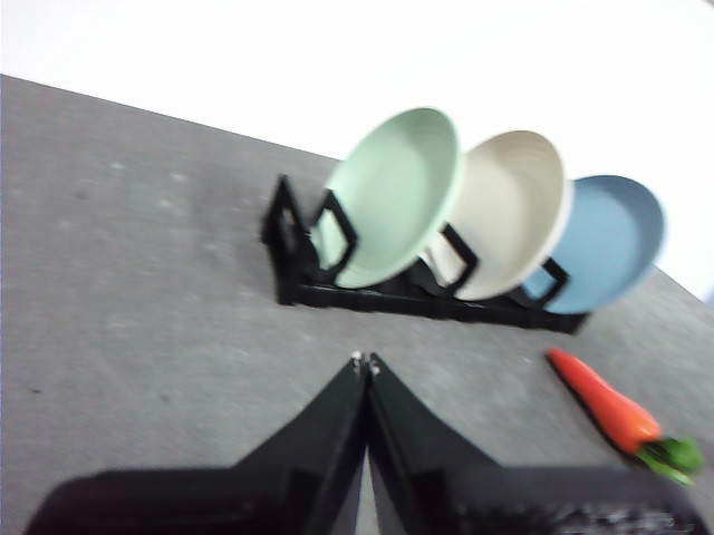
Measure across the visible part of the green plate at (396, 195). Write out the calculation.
Physical size ~ 18.5 cm
Edges: (328, 270), (452, 122)
Size in the image = sqrt((452 - 328)**2 + (270 - 122)**2) = 193 px
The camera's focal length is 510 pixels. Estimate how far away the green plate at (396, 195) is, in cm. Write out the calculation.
Depth = focal length * physical size / size in the image = 510 * 18.5 / 193 = 48.9 cm
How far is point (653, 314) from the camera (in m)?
0.818
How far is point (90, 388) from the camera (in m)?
0.326
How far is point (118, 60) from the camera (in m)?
0.690
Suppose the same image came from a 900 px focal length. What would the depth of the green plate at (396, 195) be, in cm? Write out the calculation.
Depth = focal length * physical size / size in the image = 900 * 18.5 / 193 = 86.3 cm
